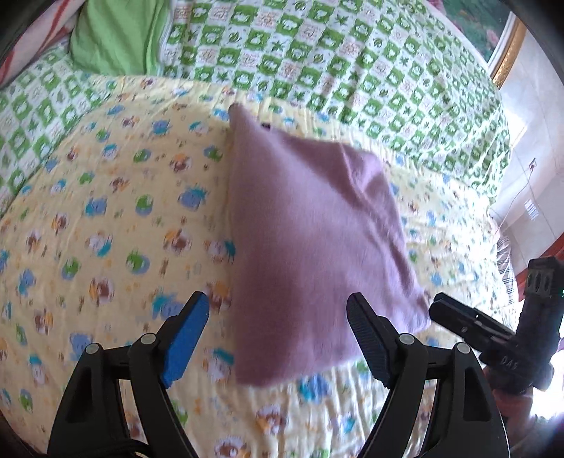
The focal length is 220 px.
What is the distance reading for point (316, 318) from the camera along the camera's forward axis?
17.4cm

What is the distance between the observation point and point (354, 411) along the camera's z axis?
17.7cm

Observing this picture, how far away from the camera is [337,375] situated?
0.202 m

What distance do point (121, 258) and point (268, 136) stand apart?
0.233 metres

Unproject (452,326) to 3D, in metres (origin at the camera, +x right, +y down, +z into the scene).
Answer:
(0.120, 0.062, 0.103)

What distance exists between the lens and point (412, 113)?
402 mm

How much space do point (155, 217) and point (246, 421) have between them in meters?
0.247

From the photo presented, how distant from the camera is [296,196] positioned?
22.0 centimetres

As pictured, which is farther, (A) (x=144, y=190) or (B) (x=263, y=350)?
(A) (x=144, y=190)

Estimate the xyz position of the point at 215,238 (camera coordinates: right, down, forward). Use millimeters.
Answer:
(-73, 3, 249)

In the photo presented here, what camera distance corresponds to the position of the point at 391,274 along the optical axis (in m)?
0.235

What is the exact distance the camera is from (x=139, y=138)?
265 mm

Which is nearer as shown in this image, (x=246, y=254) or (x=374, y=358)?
(x=374, y=358)

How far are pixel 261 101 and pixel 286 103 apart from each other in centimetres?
5.4

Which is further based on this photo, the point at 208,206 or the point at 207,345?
the point at 208,206

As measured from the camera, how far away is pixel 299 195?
0.223 metres

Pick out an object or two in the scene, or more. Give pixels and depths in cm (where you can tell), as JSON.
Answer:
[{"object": "small purple knit garment", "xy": [310, 240], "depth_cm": 20.1}, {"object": "white floor", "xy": [529, 169]}, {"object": "yellow cartoon-print sheet", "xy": [106, 218], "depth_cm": 20.7}]

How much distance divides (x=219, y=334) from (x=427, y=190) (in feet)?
1.852
